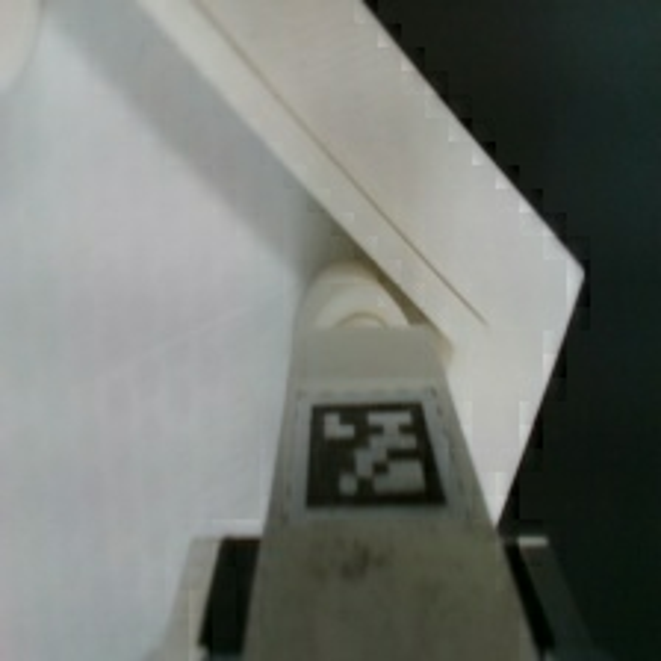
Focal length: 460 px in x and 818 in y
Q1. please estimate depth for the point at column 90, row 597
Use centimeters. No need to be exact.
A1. Roughly 15 centimetres

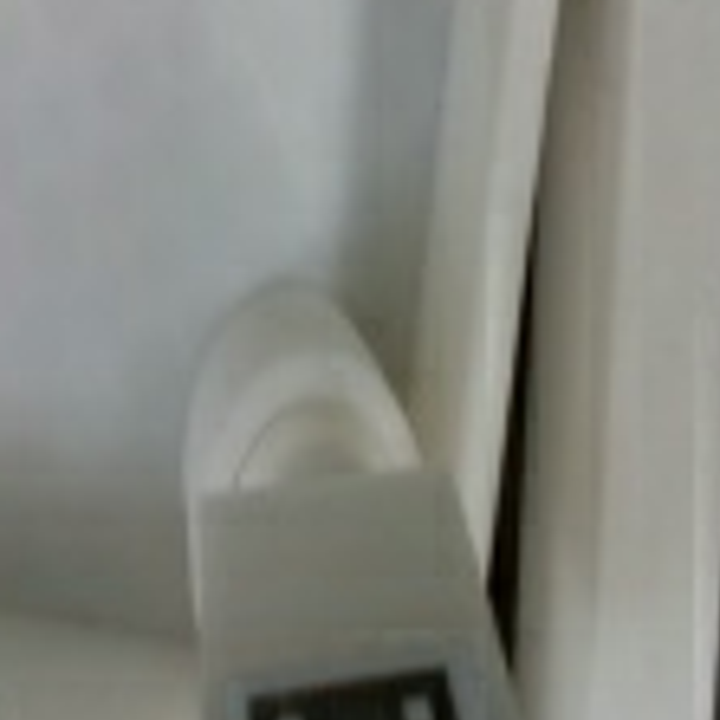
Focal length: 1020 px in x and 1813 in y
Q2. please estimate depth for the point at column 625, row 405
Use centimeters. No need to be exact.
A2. Roughly 15 centimetres

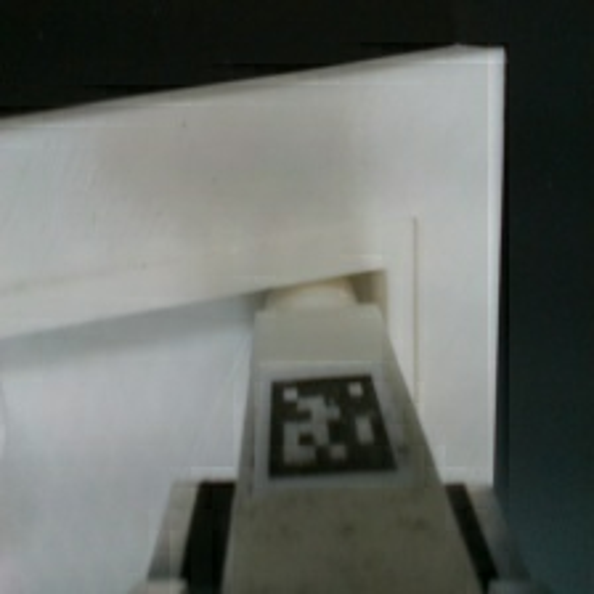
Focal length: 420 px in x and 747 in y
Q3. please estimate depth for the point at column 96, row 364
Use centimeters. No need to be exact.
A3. Roughly 13 centimetres

